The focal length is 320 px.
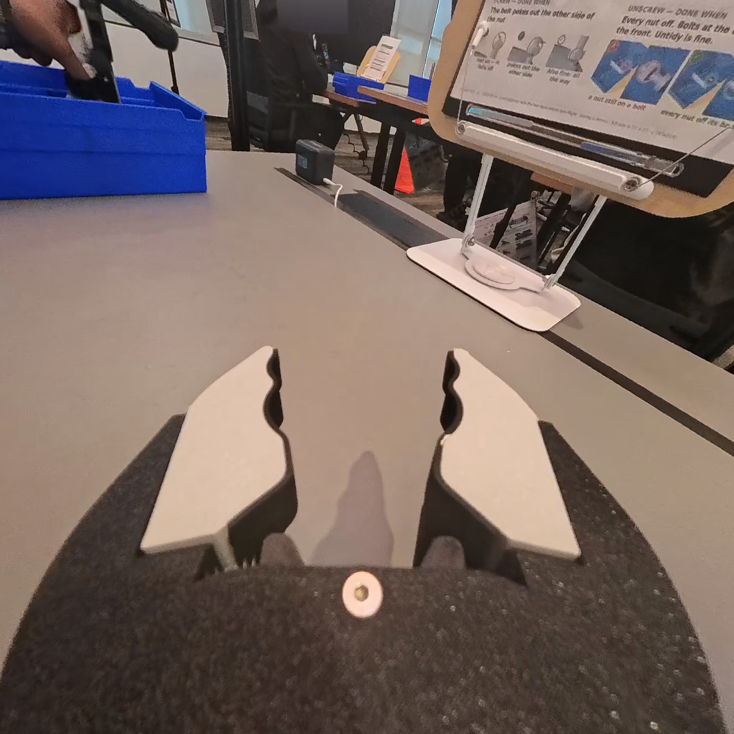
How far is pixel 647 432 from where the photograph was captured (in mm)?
292

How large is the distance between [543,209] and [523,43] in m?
3.146

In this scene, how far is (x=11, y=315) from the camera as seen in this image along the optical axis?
0.248m

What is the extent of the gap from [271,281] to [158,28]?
383 mm

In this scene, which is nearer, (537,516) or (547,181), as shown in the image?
(537,516)

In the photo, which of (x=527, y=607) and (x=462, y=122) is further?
(x=462, y=122)

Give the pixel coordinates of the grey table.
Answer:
(189,301)

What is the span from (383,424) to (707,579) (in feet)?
0.737

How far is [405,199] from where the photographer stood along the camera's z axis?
3470 millimetres

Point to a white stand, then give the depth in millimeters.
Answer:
(495, 280), 447 millimeters

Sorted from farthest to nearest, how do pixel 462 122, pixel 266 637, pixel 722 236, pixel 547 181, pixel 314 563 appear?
pixel 547 181 > pixel 722 236 > pixel 462 122 > pixel 314 563 > pixel 266 637

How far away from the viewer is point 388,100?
70.93 inches

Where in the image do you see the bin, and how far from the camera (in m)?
(94, 148), 0.390 m

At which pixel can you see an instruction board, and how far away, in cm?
[582,73], 30.8 cm

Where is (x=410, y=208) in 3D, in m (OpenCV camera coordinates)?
(0.086, -0.316, 0.647)

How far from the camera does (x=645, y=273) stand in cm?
91.3

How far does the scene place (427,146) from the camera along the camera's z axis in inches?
101.10

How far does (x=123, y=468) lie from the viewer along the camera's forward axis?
182 millimetres

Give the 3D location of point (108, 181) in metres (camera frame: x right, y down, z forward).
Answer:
(-0.337, -0.241, 0.419)

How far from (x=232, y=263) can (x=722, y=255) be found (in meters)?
1.108

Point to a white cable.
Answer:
[338,186]

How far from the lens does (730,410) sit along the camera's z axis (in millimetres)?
343
